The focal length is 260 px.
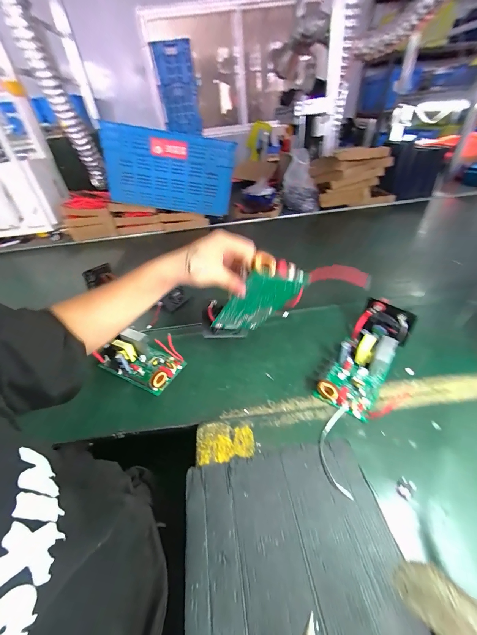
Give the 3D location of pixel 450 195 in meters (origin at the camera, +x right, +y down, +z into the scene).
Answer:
(1.038, -0.595, 1.259)

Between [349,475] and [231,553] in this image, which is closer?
[231,553]

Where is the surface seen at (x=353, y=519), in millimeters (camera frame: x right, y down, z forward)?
(149, 262, 334)

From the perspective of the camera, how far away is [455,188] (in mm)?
1319

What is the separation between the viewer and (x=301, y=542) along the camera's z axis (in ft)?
1.06

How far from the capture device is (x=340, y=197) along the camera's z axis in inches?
49.14

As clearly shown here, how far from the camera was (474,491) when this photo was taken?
0.35 metres

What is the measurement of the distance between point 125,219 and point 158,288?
1136 mm

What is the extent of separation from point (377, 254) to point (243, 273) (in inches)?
46.93

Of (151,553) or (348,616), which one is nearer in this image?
(348,616)

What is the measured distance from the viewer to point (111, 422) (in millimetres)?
452

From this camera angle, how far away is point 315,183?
4.279 ft

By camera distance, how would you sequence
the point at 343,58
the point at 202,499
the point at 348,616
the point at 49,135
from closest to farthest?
the point at 348,616, the point at 202,499, the point at 343,58, the point at 49,135

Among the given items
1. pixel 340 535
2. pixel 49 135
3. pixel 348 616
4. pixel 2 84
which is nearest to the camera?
pixel 348 616

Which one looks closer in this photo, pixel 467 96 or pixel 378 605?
pixel 378 605

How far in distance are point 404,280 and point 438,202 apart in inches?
15.73

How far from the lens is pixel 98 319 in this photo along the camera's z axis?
385 mm

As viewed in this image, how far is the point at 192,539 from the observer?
0.34 meters

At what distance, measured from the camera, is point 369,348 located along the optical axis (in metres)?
0.49

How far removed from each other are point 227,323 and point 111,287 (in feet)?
0.67

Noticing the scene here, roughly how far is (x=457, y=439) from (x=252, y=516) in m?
0.33

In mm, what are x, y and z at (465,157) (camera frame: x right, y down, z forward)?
(1226, -863, 1391)

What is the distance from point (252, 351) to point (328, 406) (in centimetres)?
20.1
